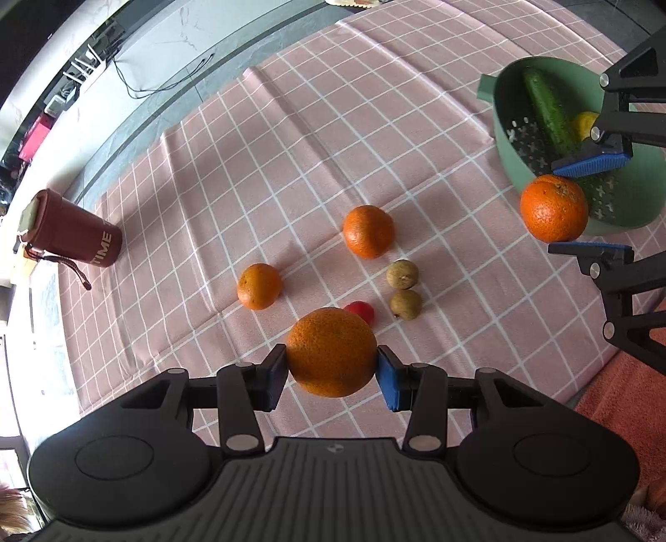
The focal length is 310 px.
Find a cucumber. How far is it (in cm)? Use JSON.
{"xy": [547, 111], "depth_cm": 21.0}
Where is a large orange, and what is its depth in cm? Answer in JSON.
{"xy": [332, 352], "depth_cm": 13.4}
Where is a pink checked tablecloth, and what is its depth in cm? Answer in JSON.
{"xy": [291, 138], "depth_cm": 34.4}
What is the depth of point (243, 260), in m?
0.320
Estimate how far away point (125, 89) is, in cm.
105.1
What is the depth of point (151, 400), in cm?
7.5
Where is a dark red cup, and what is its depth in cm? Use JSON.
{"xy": [71, 229], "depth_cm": 30.2}
